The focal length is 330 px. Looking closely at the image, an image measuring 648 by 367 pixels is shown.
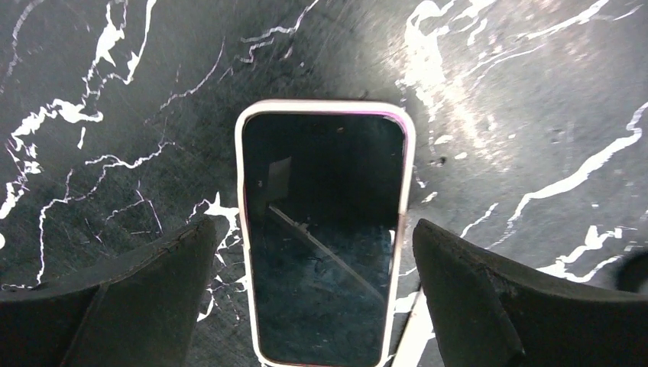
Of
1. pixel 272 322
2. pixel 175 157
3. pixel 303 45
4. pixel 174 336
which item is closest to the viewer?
pixel 174 336

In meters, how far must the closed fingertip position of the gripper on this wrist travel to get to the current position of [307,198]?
0.013

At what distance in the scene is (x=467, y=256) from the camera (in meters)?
0.099

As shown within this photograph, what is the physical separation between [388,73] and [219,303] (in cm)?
15.3

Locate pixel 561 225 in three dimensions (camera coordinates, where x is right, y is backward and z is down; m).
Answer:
(0.118, -0.159, 0.019)

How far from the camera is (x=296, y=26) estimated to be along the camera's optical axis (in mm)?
133

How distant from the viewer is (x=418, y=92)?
0.458 feet

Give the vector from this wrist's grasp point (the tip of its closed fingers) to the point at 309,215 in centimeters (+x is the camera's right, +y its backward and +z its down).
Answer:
(-0.2, -0.6, -0.4)

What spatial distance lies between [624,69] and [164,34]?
0.188 metres

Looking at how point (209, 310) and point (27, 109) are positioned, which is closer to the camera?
point (27, 109)

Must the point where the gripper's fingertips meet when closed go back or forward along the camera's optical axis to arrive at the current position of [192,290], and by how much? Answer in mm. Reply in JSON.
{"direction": "back", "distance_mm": 25}

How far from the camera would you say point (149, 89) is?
0.146 m

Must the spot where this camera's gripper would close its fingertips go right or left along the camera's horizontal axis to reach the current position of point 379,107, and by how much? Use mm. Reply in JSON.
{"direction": "right", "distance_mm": 28}

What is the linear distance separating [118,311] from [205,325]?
0.132 meters

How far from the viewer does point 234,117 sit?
14.8cm

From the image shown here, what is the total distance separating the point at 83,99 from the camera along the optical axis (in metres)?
0.150

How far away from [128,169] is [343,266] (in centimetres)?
11.6

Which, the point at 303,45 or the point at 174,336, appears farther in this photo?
the point at 303,45

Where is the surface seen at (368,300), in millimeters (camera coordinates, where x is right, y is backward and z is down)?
(26, -171, 59)

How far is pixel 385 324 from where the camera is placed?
0.580ft

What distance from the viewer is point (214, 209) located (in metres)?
0.168

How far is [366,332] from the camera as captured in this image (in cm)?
18.0

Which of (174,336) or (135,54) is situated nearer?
(174,336)

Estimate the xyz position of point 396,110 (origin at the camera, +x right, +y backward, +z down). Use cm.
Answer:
(3.3, -13.7, -3.2)

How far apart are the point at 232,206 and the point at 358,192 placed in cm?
6.4

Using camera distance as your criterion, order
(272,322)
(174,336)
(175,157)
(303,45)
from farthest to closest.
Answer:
(272,322) → (175,157) → (303,45) → (174,336)

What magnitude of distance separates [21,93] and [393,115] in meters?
0.169
